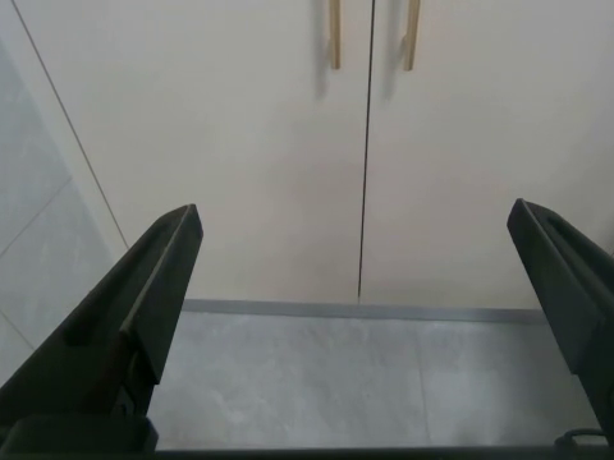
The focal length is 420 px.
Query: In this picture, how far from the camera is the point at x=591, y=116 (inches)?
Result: The z-distance from the camera to the point at x=591, y=116 is 18.8 inches.
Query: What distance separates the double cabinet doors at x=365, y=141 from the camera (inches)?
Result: The camera depth at the double cabinet doors at x=365, y=141 is 21.2 inches.
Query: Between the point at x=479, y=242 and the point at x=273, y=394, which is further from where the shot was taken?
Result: From the camera's viewpoint, the farther of the point at x=273, y=394 and the point at x=479, y=242 is the point at x=273, y=394.
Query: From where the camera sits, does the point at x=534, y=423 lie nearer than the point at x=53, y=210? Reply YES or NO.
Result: NO
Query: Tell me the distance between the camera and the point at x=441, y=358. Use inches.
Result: The estimated depth of the point at x=441, y=358 from the camera is 31.1 inches.
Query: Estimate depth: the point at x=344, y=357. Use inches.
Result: The point at x=344, y=357 has a depth from the camera of 31.9 inches.
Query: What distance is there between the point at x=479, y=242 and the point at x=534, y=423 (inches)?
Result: The point at x=479, y=242 and the point at x=534, y=423 are 13.8 inches apart.
